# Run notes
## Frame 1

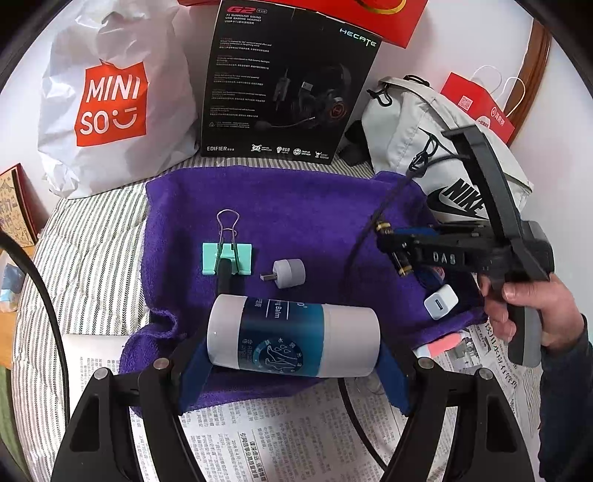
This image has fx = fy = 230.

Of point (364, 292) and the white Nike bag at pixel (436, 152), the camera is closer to point (364, 292).
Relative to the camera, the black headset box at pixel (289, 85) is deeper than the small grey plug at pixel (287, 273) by five centimetres.
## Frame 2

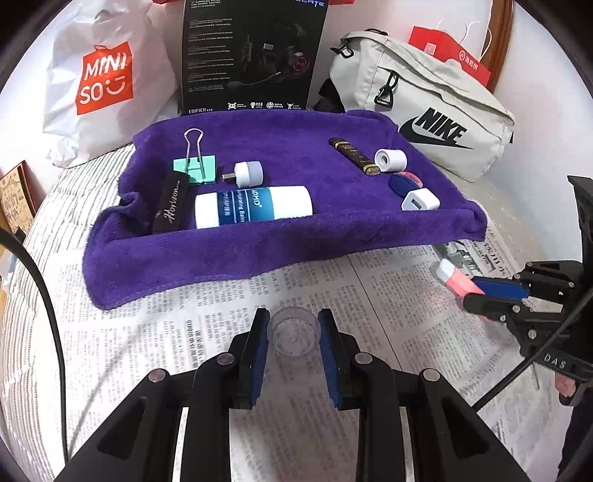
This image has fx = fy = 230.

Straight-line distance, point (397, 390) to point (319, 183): nineteen centimetres.
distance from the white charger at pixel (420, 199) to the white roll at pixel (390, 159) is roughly seven centimetres
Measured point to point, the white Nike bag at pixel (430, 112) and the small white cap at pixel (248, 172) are thirty-one centimetres apart.
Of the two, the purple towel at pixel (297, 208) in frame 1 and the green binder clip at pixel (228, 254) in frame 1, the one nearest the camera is the green binder clip.
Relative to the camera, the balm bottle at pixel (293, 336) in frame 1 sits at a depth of nine centimetres.
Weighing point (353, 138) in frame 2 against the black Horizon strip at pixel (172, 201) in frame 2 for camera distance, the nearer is the black Horizon strip at pixel (172, 201) in frame 2.
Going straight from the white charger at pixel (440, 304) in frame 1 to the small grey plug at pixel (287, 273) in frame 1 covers sixteen centimetres.
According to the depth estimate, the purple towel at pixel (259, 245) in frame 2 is thirteen centimetres from the camera.
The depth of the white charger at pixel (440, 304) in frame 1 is twenty centimetres.
